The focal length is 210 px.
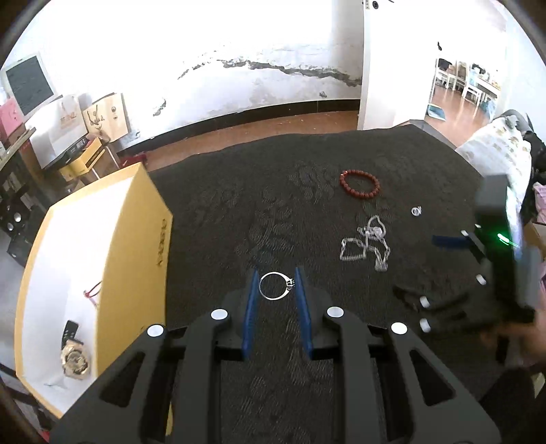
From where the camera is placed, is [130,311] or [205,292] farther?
[205,292]

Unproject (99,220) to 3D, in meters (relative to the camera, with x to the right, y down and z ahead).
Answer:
(-0.295, -0.002, 0.264)

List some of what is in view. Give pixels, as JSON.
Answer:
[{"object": "gold-coloured watch", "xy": [74, 359]}, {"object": "small stone setting", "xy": [289, 283]}]

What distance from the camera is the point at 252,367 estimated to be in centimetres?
17.0

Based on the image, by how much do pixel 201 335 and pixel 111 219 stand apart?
1.054ft

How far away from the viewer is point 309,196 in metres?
0.305

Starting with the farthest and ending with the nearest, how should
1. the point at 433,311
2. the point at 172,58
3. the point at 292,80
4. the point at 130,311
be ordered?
the point at 292,80, the point at 172,58, the point at 433,311, the point at 130,311

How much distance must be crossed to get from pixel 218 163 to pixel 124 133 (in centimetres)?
133.5

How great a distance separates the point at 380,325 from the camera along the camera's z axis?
7.13 inches

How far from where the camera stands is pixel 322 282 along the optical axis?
221mm

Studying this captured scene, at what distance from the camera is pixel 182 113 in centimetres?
127.4

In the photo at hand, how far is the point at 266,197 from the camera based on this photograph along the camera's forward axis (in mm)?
310

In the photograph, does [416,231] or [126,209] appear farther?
[416,231]

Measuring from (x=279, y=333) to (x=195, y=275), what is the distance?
0.405ft

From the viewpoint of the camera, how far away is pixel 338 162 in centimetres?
35.0

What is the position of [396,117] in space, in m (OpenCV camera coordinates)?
(0.912, -0.774, 1.226)

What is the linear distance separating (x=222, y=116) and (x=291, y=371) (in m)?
1.567

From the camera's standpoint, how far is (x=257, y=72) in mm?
1179
